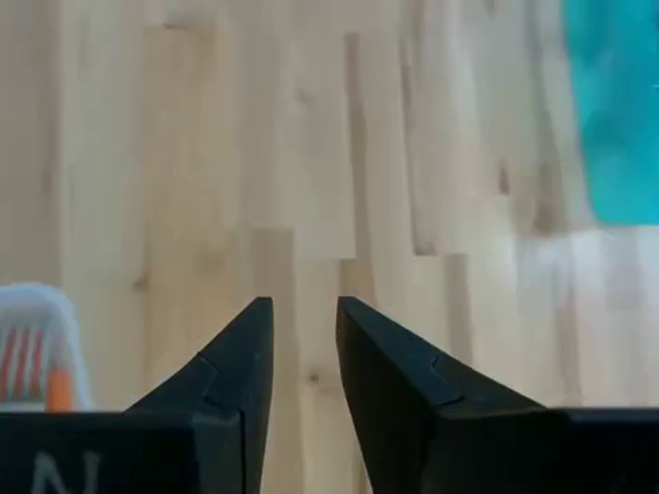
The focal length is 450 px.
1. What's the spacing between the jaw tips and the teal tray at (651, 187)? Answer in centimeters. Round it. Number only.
33
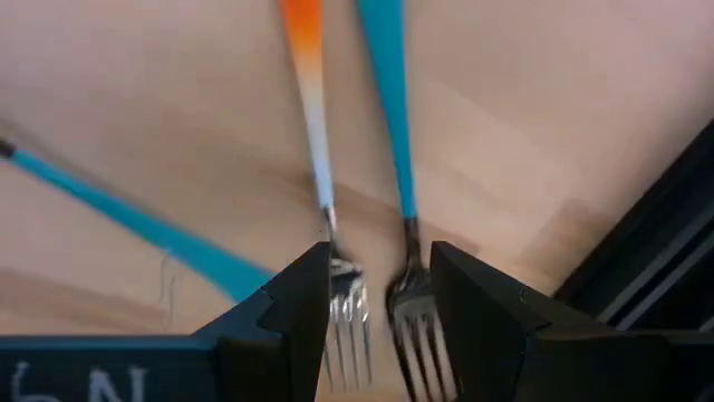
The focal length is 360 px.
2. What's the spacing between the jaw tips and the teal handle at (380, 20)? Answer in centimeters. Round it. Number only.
7
